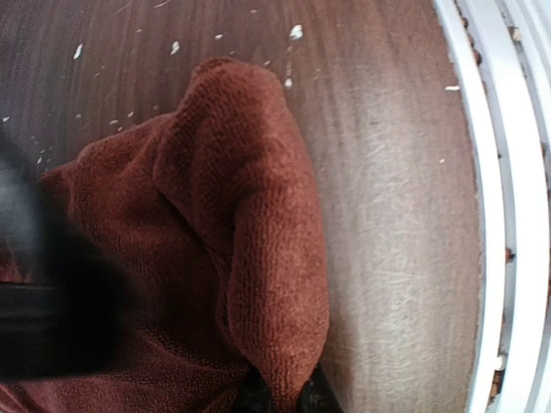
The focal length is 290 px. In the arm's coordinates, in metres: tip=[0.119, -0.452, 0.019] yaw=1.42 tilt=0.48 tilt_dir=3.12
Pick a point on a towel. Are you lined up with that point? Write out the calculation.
Towel: pixel (200, 200)
Where the gripper would land: (287, 354)
Offset right in the picture: about -0.026 m
Offset up in the picture: about 0.057 m
Picture right, in the arm's axes = (cos(yaw), sin(yaw)) = (cos(1.42), sin(1.42)) = (0.150, 0.989)
Picture up, in the arm's axes = (-sin(yaw), cos(yaw)) = (-0.989, 0.150)
Move = offset right * picture right + offset up * picture up = -0.026 * (0.150, 0.989) + 0.057 * (-0.989, 0.150) = (-0.060, -0.017) m
Goal = tip + move = (0.119, -0.452) + (-0.060, -0.017) = (0.059, -0.469) m
Length of the move = sqrt((-0.060)^2 + (-0.017)^2) = 0.062 m
Lined up (within 0.02 m)? 0.062 >= 0.02, so no
